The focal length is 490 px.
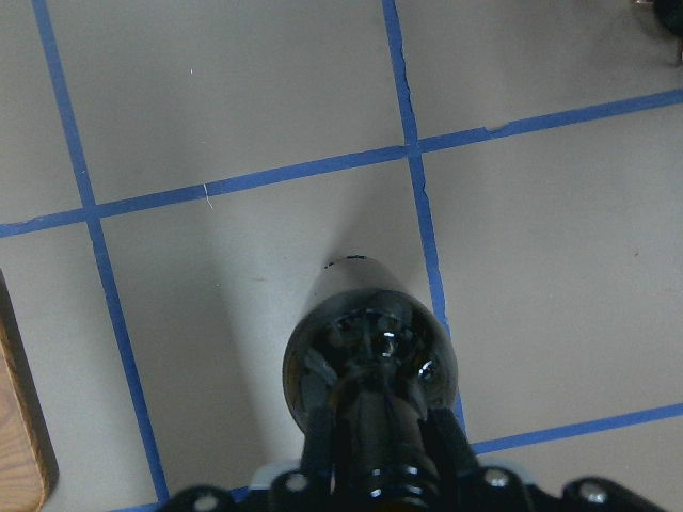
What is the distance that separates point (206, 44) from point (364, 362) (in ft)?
0.875

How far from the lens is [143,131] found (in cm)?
35.6

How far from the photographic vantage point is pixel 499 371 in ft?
1.251

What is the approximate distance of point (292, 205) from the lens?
0.364 m

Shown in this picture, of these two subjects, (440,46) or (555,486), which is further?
(555,486)

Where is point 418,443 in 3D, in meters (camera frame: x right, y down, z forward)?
(0.020, 0.055, 0.141)

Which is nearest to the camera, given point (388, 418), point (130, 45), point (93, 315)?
point (388, 418)

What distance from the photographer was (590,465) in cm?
39.2

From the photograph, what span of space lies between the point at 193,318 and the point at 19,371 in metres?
0.143

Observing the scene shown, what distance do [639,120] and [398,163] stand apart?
178 millimetres

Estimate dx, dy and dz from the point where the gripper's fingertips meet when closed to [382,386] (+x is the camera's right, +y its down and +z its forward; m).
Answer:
(0.002, -0.011, 0.020)

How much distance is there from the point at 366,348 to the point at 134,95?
26.9 centimetres

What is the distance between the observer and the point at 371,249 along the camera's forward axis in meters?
0.369

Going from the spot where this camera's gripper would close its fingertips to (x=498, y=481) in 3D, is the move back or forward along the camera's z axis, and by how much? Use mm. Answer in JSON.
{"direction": "back", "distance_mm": 49}

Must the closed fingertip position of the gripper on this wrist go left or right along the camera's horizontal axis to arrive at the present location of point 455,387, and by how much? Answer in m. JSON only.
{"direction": "right", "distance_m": 0.036}

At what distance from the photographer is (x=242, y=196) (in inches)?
14.28

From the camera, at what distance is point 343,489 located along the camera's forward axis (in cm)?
12.7

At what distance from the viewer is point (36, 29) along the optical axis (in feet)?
1.135

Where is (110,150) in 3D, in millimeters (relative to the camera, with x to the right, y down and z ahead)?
(-172, -74, 358)

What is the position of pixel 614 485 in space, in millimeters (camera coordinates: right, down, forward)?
(58, 51, 106)

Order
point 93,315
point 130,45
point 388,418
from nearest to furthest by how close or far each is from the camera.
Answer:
1. point 388,418
2. point 130,45
3. point 93,315

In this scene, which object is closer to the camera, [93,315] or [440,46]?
[440,46]

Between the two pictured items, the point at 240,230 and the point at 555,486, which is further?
the point at 555,486

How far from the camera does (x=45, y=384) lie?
38.1 cm

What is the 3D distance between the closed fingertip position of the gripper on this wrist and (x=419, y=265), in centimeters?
22.1

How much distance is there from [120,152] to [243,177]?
0.300ft

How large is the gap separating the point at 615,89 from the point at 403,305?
0.848 ft
